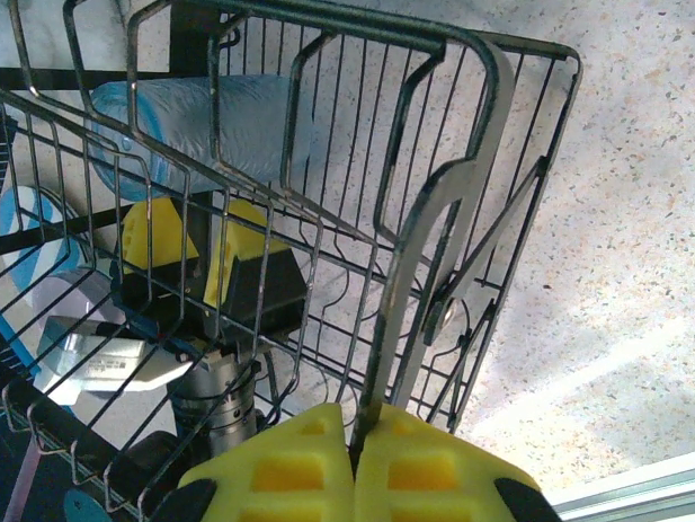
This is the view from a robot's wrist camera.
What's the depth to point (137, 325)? 276 millimetres
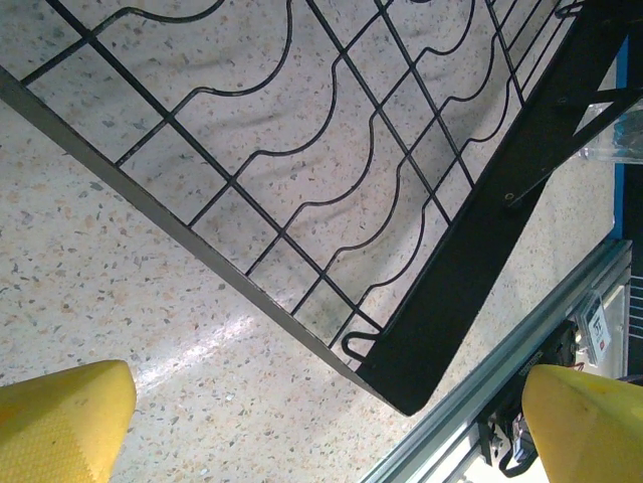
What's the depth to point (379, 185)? 258 millimetres
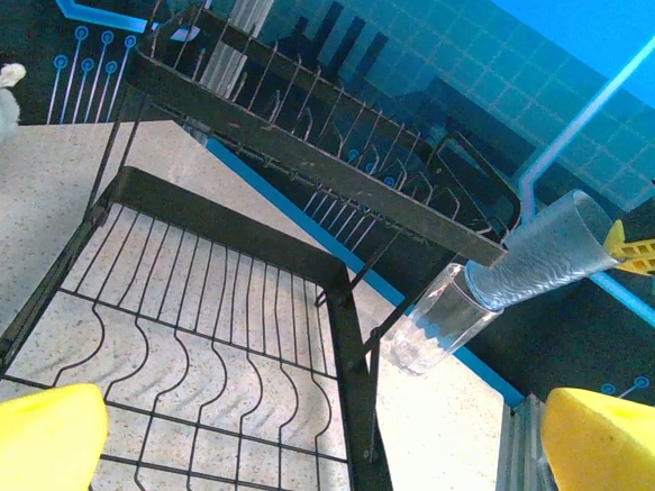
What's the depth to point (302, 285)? 589 millimetres
